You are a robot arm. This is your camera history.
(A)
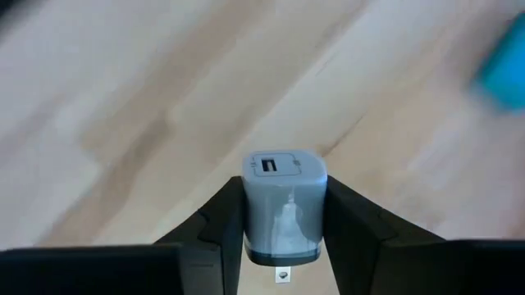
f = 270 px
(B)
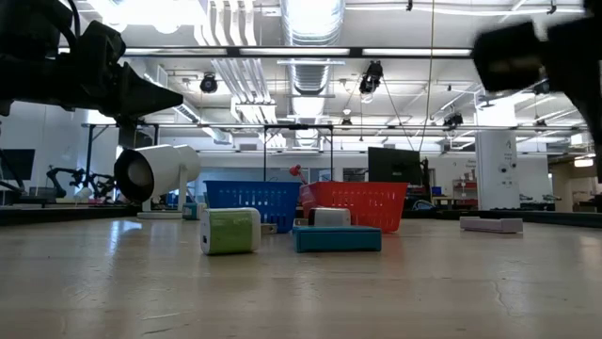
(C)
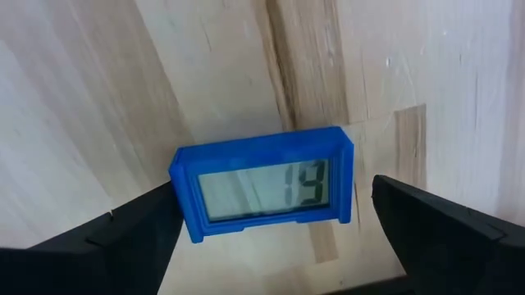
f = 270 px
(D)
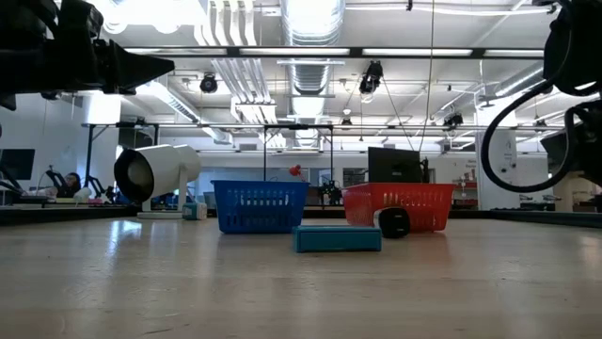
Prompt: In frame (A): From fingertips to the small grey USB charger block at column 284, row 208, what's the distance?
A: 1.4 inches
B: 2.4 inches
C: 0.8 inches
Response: C: 0.8 inches

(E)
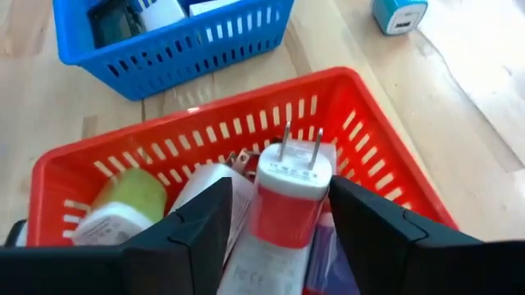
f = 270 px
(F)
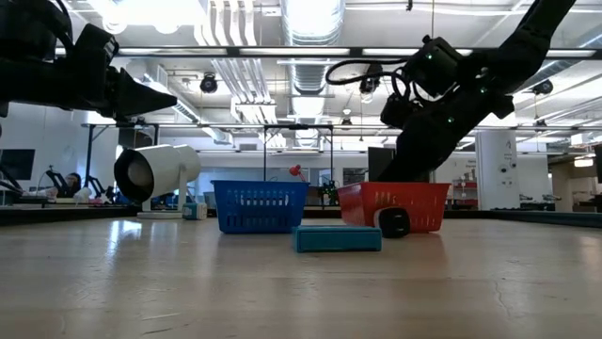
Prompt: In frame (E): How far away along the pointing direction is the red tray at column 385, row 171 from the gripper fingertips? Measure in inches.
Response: 0.6 inches.

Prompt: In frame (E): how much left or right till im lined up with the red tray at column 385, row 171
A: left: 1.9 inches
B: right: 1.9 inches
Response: B: right: 1.9 inches

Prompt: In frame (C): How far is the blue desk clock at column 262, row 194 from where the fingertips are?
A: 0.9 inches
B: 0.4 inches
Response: B: 0.4 inches

